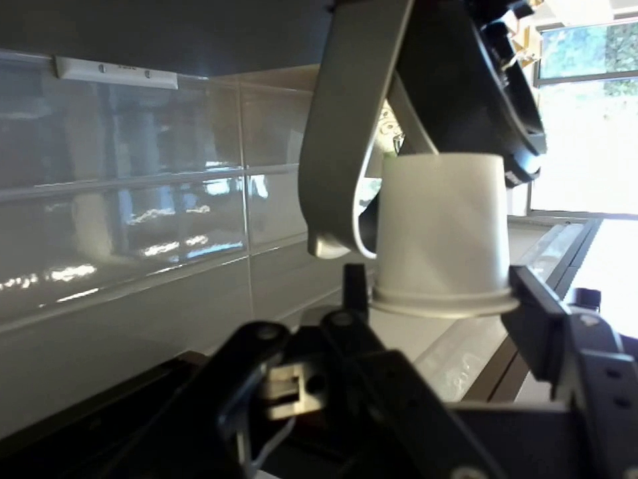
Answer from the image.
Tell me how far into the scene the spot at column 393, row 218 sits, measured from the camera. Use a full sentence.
In this image, the depth of the spot at column 393, row 218 is roughly 6 inches.
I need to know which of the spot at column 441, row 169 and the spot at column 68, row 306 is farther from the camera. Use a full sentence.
For the spot at column 441, row 169 versus the spot at column 68, row 306, the deeper object is the spot at column 68, row 306.
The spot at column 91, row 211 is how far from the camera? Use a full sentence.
Seen from the camera, the spot at column 91, row 211 lies at a depth of 18 inches.
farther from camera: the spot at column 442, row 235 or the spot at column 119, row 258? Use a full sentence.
Of the spot at column 442, row 235 and the spot at column 119, row 258, the more remote from the camera is the spot at column 119, row 258.
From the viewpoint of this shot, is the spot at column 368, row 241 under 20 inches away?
Yes.
